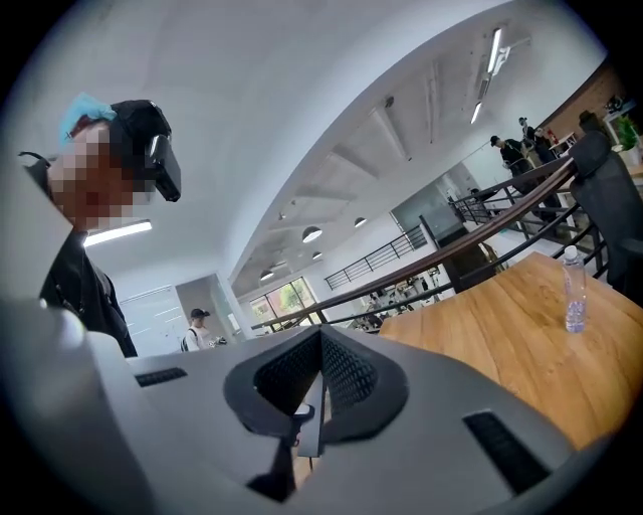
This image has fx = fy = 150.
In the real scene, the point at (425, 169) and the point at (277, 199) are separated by 567 cm, point to point.
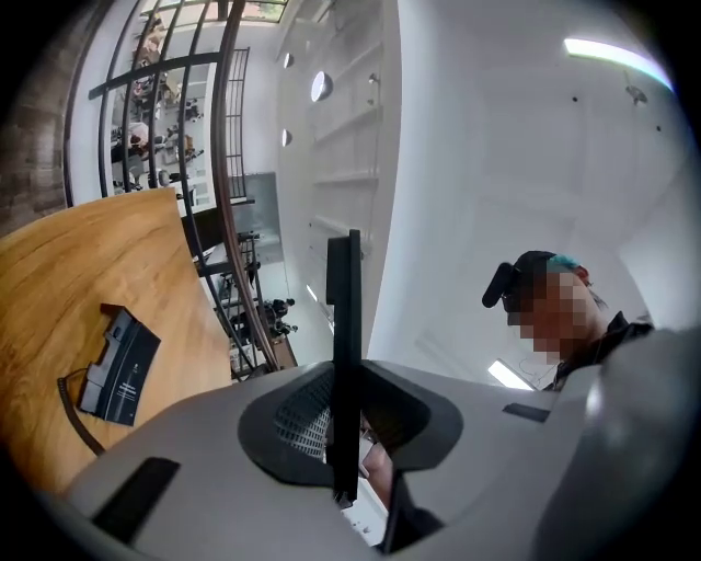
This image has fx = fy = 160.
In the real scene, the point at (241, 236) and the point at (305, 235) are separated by 237 cm, point to point.
